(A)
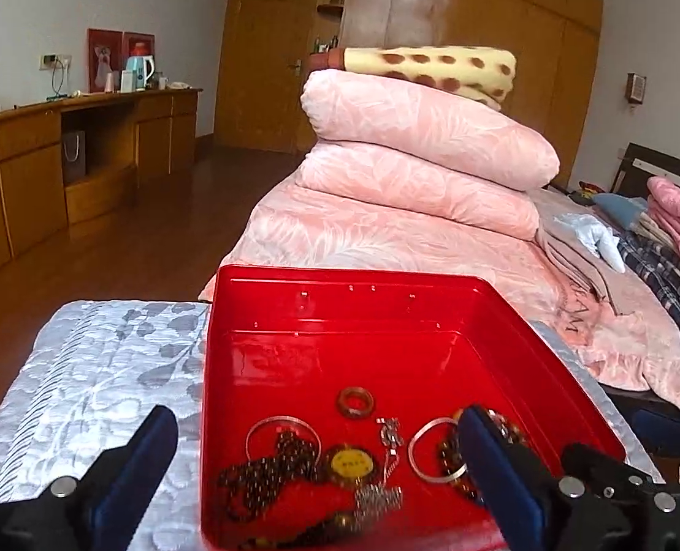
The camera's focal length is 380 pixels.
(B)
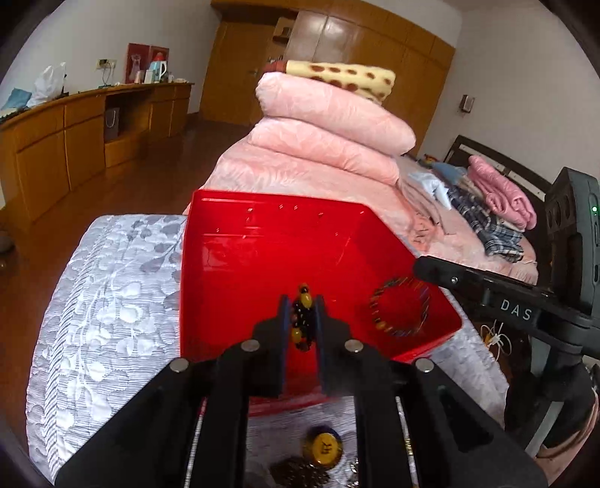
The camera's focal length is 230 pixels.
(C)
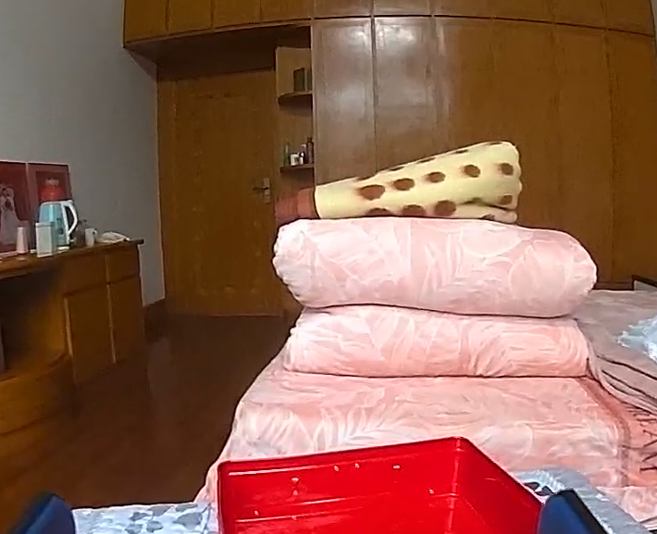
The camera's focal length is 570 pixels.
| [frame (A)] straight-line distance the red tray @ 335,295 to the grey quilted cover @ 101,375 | 208 mm |
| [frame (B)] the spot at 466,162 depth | 1932 mm |
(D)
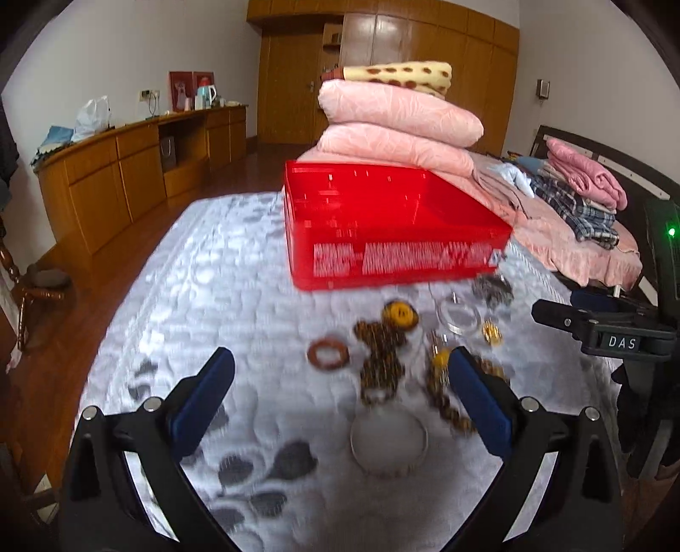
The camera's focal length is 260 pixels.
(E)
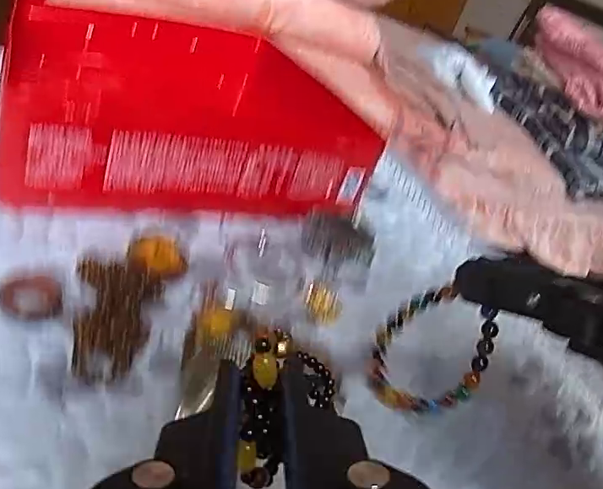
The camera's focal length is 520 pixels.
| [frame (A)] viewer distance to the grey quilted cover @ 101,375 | 245 mm |
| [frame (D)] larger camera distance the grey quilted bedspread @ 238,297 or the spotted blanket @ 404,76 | the spotted blanket |
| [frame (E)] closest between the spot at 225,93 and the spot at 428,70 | the spot at 225,93 |
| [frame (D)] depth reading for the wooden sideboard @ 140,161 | 1135 mm |
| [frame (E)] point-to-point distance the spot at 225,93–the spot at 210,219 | 243 mm |
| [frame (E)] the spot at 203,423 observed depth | 91 mm |
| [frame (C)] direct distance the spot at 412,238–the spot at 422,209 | 81 mm |
